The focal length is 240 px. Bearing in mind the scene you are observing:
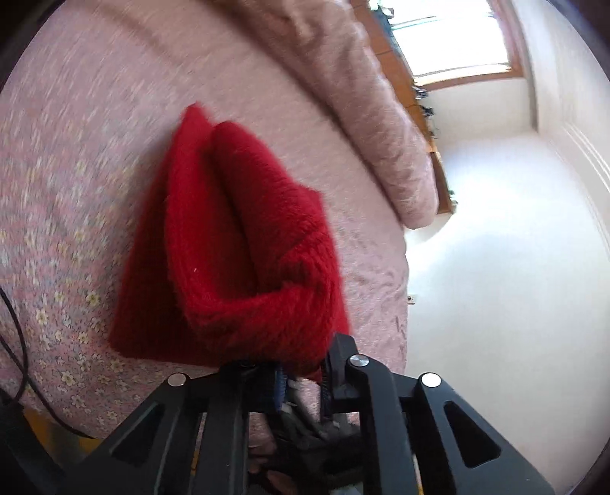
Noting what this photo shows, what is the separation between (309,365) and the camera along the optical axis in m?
0.077

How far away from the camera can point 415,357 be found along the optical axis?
1.576 metres

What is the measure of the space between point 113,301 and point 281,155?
0.895 ft

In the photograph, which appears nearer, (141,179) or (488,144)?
(141,179)

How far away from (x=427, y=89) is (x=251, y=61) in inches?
103.68

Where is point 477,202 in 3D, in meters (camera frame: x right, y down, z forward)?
(1.661, -0.516, 1.780)

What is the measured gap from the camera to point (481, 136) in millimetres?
2017

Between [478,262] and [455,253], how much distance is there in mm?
234

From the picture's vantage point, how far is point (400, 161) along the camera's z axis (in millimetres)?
616

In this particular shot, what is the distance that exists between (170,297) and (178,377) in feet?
0.299

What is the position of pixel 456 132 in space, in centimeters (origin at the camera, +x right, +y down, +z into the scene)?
(186.1, -151.9, 215.5)

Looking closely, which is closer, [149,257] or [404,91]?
[149,257]

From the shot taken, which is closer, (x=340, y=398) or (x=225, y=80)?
(x=340, y=398)

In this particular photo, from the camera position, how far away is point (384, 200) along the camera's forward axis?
740 mm

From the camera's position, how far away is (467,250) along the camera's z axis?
1684 mm

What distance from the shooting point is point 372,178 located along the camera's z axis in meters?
0.668

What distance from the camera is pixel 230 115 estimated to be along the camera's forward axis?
0.232m
